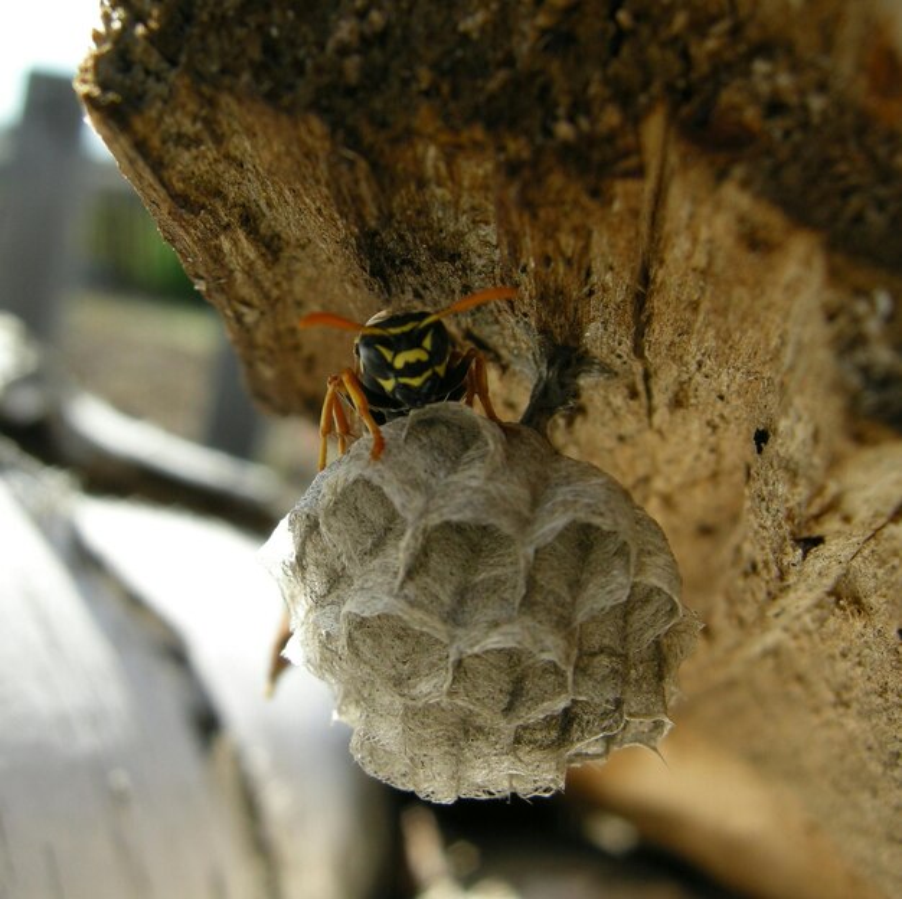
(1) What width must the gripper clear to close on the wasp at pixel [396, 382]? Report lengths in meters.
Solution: Something like 0.009 meters.
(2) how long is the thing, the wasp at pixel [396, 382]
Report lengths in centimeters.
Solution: 1.8 centimeters or so.
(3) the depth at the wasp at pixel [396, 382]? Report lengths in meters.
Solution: The camera is 0.052 meters from the wasp at pixel [396, 382].
